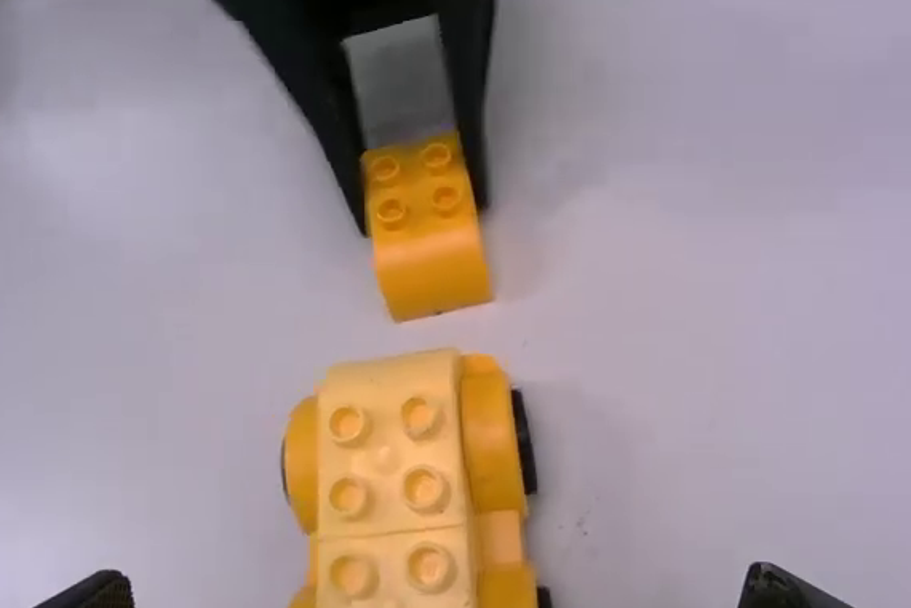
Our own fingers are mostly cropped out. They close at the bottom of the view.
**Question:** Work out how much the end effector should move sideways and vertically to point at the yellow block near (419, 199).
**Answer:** Left by 0.4 cm / up by 3.8 cm.

